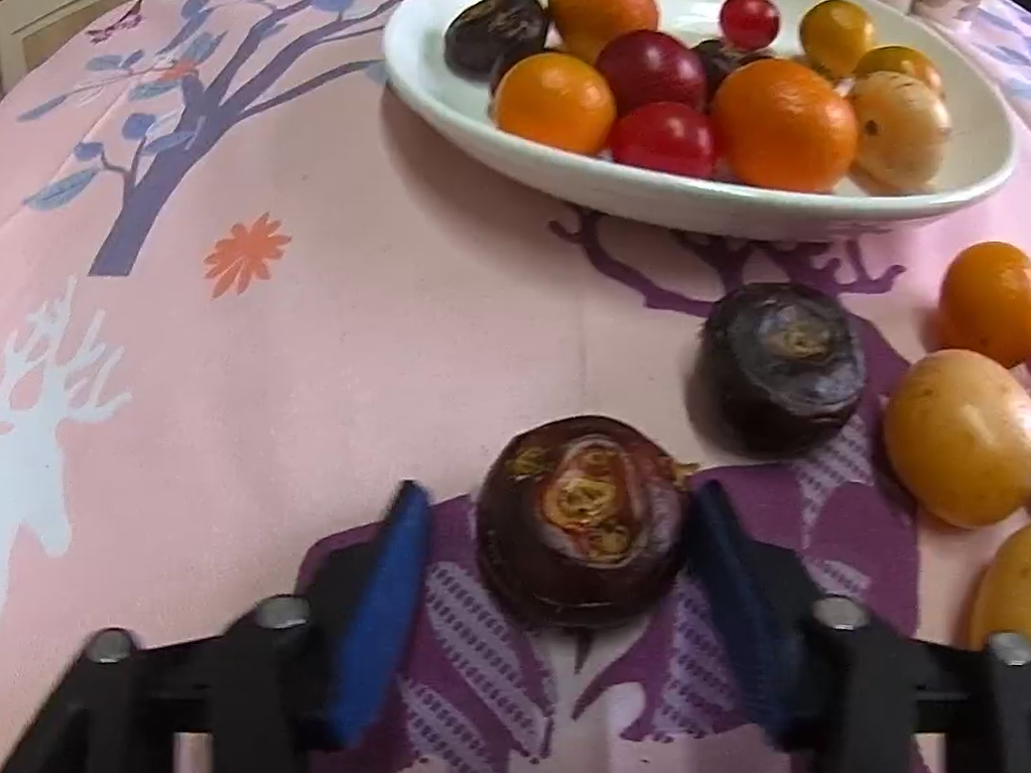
(1) Left or right: which direction should I push the orange at (x=785, y=124) to widen its gap from the photo's centre line?
Solution: right
(2) Which direction, left or right, should a viewer glance to move from the orange at (x=785, y=124) over to the dark fruit at (x=580, y=500) in this picture?
Solution: left
(3) If the two objects were slid sideways until they lined up along the camera's line of sight, which would block the other from view, the red tomato at (x=664, y=138) or the dark fruit at (x=580, y=500)?
Solution: the dark fruit
(4) In a nearest-first ordering of the red tomato at (x=664, y=138) and the dark fruit at (x=580, y=500) by distance from the camera, would placing the dark fruit at (x=580, y=500) first be correct or wrong?
Solution: correct
